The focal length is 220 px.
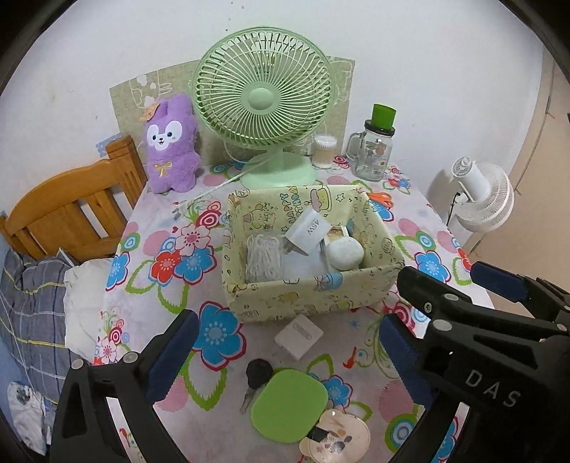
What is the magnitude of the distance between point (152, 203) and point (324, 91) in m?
0.432

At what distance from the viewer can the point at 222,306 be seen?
0.293 m

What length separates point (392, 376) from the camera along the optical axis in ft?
0.753

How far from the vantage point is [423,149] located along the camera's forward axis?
2.004ft

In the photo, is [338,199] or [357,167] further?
[357,167]

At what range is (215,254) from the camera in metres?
0.350

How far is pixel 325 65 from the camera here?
0.229m

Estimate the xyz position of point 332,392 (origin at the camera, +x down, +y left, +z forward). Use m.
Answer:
(0.175, -0.054, 0.223)

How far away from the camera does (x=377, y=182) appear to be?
1.656 ft

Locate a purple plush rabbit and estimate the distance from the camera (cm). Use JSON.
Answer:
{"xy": [173, 142], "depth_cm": 38.3}

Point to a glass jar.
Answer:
(372, 153)

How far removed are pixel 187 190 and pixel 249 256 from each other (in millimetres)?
270

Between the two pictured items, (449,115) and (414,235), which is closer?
(414,235)

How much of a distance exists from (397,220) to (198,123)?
51.4cm

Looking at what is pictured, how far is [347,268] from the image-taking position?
11.52 inches

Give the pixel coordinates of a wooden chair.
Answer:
(68, 214)

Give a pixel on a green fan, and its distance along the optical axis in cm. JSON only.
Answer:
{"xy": [262, 103], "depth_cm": 26.0}

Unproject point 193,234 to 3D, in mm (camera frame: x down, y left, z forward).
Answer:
(-27, 171, 374)

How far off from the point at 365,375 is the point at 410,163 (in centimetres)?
71.4

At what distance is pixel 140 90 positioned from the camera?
32.6cm

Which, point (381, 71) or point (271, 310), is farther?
point (381, 71)
